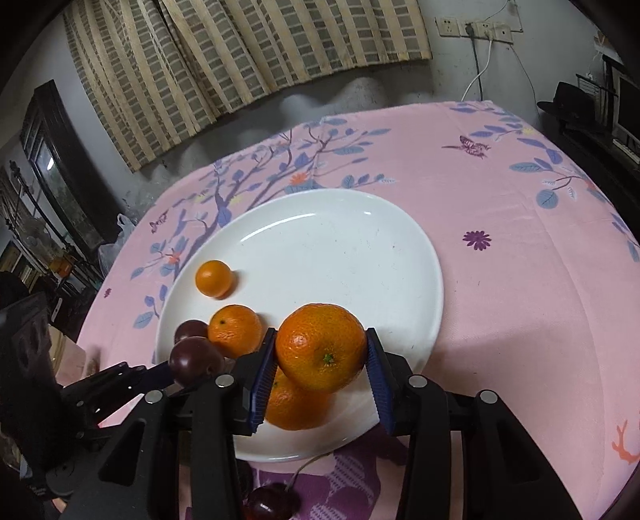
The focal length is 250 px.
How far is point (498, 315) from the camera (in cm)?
14.2
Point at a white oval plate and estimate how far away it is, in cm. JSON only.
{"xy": [347, 248], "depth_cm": 23.1}
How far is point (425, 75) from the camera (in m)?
0.646
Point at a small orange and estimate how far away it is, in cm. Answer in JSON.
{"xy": [321, 342], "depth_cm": 10.2}
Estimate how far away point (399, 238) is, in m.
0.202
